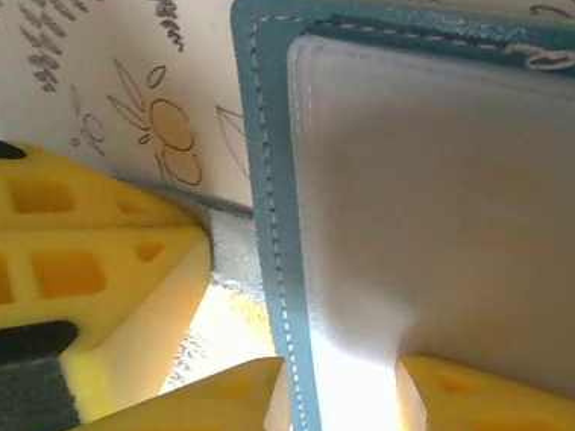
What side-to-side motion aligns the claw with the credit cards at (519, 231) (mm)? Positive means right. +20
